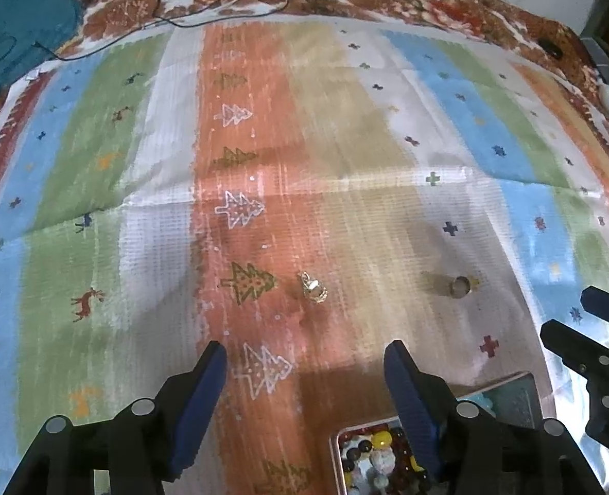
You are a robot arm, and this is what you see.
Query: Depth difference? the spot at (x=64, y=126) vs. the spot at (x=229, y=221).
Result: ~4.6cm
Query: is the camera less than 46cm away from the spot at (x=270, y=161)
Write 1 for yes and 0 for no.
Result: 1
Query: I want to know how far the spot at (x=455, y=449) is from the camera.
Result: ~6.0cm
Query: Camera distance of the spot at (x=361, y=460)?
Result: ~17.5cm
